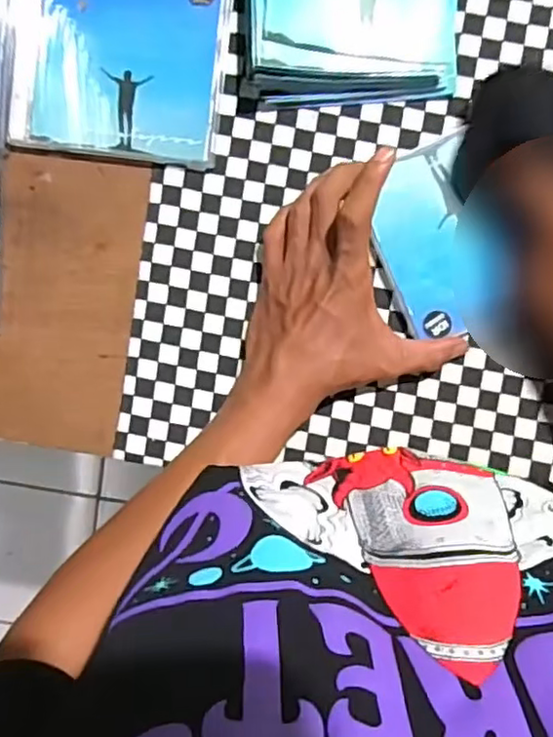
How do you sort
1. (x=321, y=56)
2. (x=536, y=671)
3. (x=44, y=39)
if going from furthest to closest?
(x=44, y=39), (x=321, y=56), (x=536, y=671)

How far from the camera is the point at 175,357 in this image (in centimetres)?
44.3

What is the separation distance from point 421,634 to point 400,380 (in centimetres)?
22.7

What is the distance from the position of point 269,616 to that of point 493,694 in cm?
7.7

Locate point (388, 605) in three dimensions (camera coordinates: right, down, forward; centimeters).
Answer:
(4.4, 9.2, 24.1)

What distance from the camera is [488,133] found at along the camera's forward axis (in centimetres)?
38.5

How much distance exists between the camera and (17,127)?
1.444ft

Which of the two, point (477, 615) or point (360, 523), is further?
point (360, 523)

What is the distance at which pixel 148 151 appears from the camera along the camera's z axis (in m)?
0.435

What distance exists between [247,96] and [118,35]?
9.6cm

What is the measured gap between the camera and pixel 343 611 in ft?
0.731

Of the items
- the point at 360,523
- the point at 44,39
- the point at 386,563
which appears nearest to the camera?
the point at 386,563

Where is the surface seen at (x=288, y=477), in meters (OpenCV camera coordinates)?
(0.006, 0.057, 0.326)

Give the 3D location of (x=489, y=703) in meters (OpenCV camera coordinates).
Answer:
(0.066, 0.104, 0.193)

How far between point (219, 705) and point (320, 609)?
0.050 meters

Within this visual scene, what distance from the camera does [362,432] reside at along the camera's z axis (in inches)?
17.01

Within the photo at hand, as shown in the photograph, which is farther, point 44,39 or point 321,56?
point 44,39

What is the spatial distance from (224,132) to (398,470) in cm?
26.2

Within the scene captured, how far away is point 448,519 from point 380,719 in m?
0.116

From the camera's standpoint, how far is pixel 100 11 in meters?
0.433

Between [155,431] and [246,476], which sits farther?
[155,431]

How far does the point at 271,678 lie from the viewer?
0.195 meters

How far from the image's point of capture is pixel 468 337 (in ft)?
1.404
